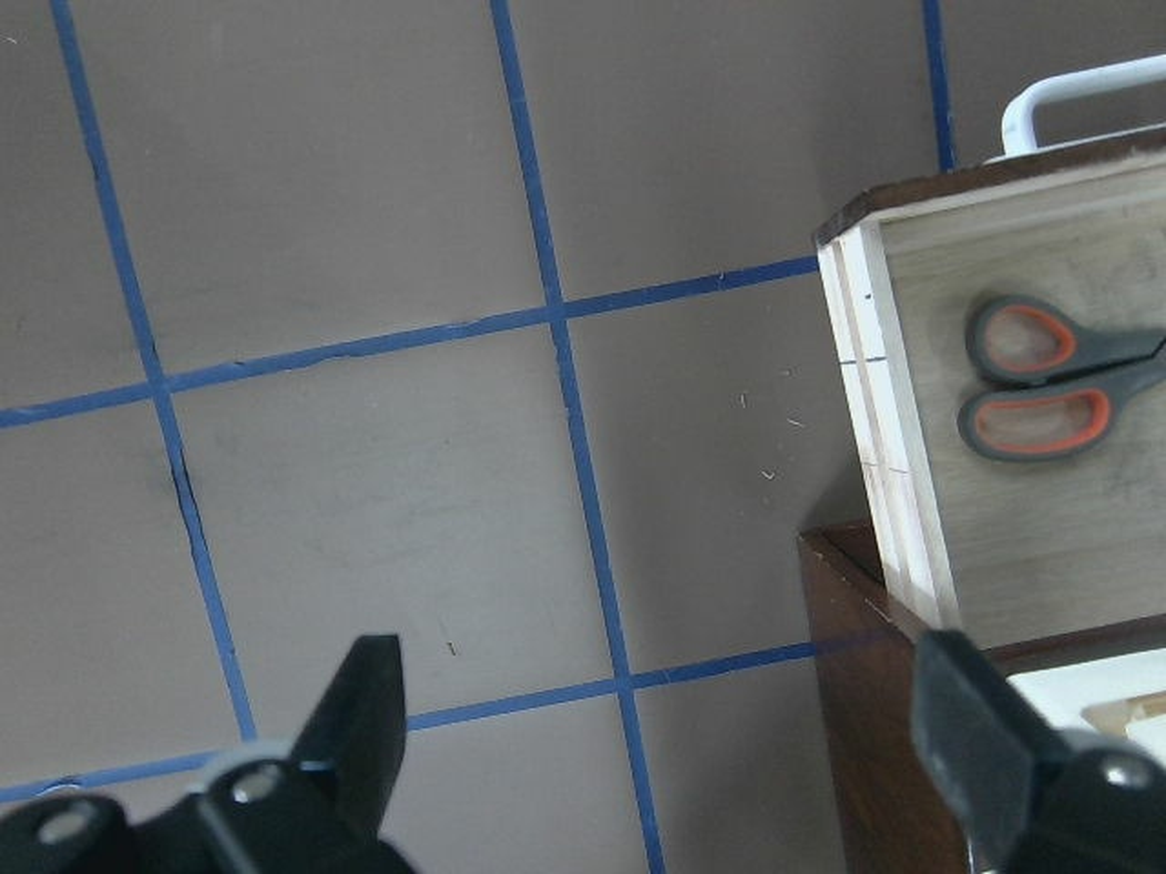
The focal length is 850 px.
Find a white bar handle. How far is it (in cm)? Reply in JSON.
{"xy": [1126, 81], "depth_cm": 35.6}
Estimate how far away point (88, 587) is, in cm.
51.8
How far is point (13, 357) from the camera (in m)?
0.495
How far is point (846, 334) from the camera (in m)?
0.391
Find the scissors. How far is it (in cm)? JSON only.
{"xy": [1070, 377], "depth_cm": 39.0}
